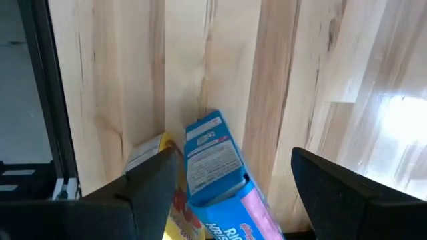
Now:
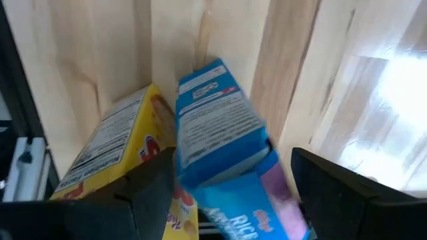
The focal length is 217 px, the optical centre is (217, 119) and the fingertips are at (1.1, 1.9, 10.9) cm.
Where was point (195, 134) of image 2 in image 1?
[199, 171]
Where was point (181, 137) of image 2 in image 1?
[189, 174]
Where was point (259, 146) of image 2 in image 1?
[239, 179]
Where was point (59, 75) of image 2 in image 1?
[94, 127]
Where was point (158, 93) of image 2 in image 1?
[170, 139]
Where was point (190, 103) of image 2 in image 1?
[195, 148]
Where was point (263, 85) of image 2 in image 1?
[254, 128]
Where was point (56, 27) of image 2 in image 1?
[96, 92]
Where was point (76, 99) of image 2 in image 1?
[105, 146]
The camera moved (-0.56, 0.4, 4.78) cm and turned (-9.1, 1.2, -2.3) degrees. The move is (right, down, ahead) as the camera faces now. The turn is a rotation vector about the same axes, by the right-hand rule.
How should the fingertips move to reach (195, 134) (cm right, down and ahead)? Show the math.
Same point in image 1: (199, 171)
Lens distortion: small
Without the rotation = (199, 171) rotated by (9.1, -1.2, 2.3) degrees = (194, 135)
Parallax in x = 194 - 195 = -1 px, too small to triangulate
Depth ~ 9.6 cm
Right of the camera = (x - centre x) * depth / focal length = (195 - 217) * 9.6 / 217 = -1.0 cm
Down from the camera = (y - centre y) * depth / focal length = (134 - 119) * 9.6 / 217 = 0.7 cm
Offset = (right, down, depth) - fingertips = (-1.0, 0.7, 9.6) - (1.1, 1.9, 10.9) = (-2.1, -1.2, -1.3) cm
Would the fingertips close on that exact spot? maybe
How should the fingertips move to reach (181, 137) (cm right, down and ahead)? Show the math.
Same point in image 1: (189, 174)
Lens distortion: small
Without the rotation = (189, 174) rotated by (9.1, -1.2, 2.3) degrees = (184, 137)
Parallax in x = 184 - 181 = 3 px, too small to triangulate
Depth ~ 10.1 cm
Right of the camera = (x - centre x) * depth / focal length = (181 - 217) * 10.1 / 217 = -1.7 cm
Down from the camera = (y - centre y) * depth / focal length = (137 - 119) * 10.1 / 217 = 0.8 cm
Offset = (right, down, depth) - fingertips = (-1.7, 0.8, 10.1) - (1.1, 1.9, 10.9) = (-2.8, -1.1, -0.8) cm
Would the fingertips close on that exact spot? maybe
